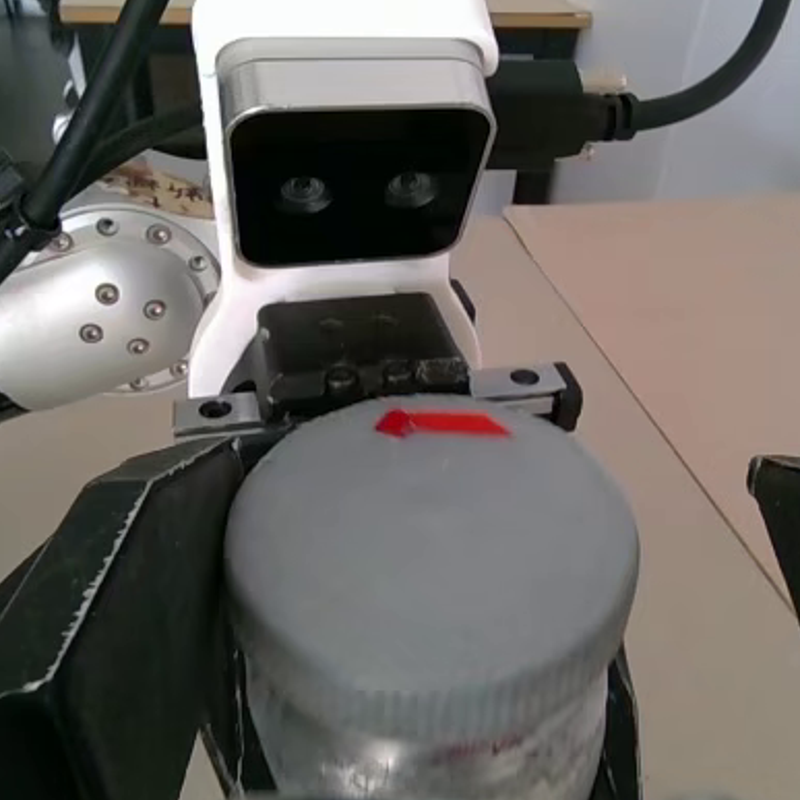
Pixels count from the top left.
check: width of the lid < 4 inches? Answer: Yes
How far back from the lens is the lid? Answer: 3.5 inches
